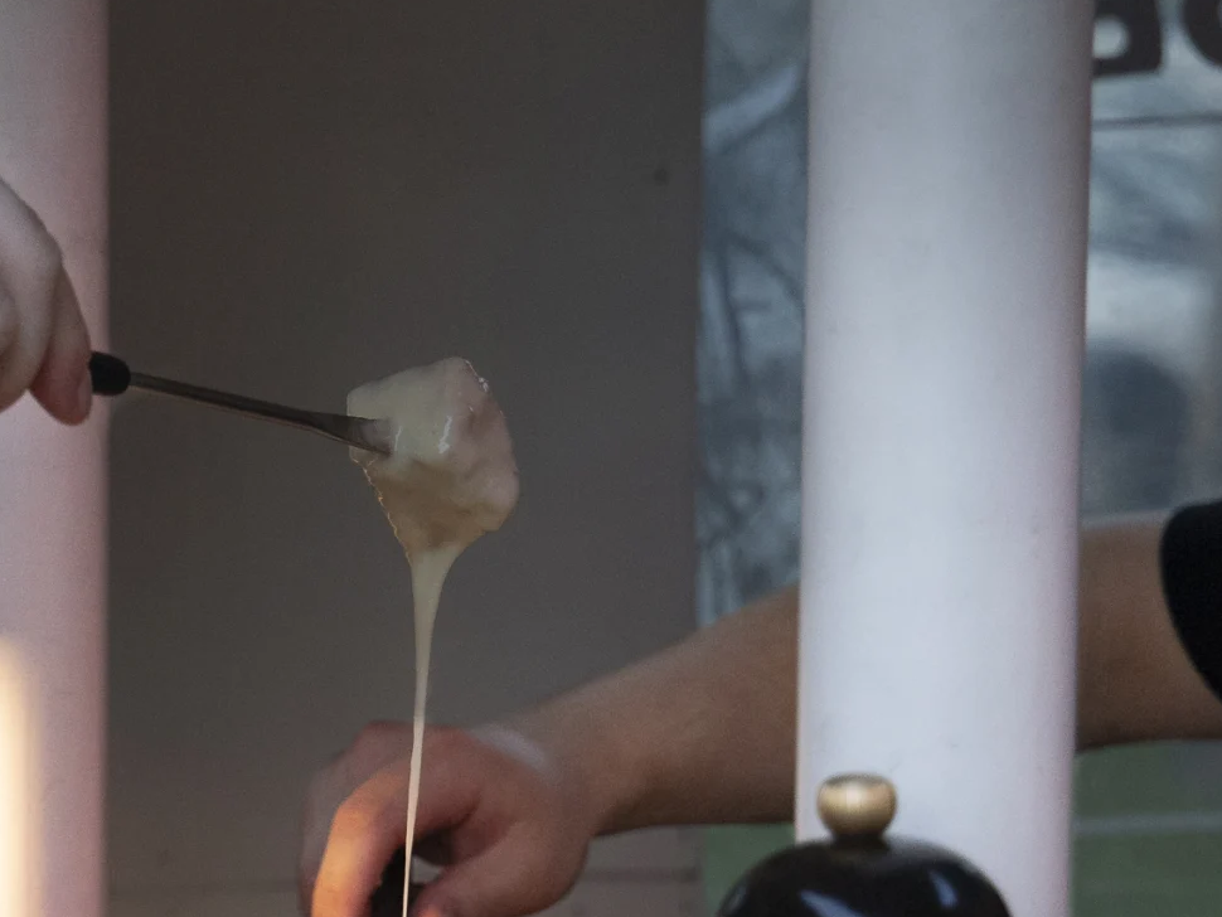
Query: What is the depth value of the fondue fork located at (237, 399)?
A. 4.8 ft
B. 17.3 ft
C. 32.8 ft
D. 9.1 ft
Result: A.
